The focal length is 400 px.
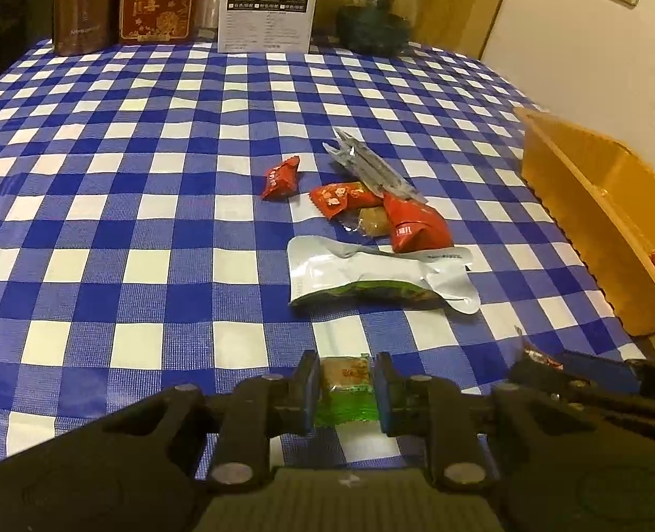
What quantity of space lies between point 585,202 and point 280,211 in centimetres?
25.0

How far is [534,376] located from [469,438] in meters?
0.13

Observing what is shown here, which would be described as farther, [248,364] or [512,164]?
[512,164]

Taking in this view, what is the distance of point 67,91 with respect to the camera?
35.9 cm

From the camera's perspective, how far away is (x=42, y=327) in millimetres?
179

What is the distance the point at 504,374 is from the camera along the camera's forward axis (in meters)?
0.21

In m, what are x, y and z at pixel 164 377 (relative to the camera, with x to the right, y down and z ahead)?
(-0.081, 0.055, 0.180)

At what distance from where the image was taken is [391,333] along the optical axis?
22.2cm

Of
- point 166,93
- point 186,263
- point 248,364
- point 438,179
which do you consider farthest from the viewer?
point 166,93

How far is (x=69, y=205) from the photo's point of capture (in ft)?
0.80

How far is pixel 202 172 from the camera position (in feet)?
0.97

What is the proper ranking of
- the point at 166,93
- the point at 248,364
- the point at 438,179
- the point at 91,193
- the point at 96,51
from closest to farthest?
1. the point at 248,364
2. the point at 91,193
3. the point at 438,179
4. the point at 166,93
5. the point at 96,51

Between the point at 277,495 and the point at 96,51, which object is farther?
the point at 96,51

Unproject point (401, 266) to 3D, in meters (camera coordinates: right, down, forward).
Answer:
(0.043, 0.000, 0.228)

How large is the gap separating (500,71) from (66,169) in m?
0.76

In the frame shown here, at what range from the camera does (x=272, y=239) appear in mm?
262

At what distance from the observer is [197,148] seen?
320 mm

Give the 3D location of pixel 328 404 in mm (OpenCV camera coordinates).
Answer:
(0, 49, 134)

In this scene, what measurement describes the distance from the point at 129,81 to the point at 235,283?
0.33 meters

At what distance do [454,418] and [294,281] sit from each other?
16.5 cm

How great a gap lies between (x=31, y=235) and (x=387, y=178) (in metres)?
0.26

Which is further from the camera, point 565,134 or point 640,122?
point 640,122

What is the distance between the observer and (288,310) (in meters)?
0.23
